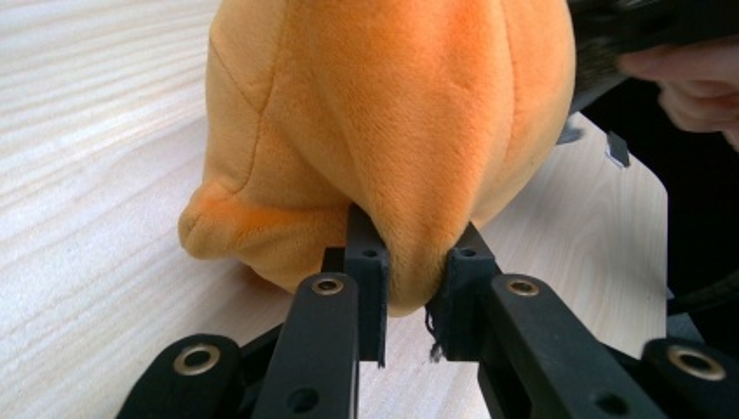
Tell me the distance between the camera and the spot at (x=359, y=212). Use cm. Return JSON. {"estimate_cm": 9.5}
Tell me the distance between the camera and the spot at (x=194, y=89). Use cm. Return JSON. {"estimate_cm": 19.0}
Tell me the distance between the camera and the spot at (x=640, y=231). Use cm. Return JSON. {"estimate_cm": 29.7}
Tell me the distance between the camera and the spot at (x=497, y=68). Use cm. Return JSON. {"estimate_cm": 7.2}
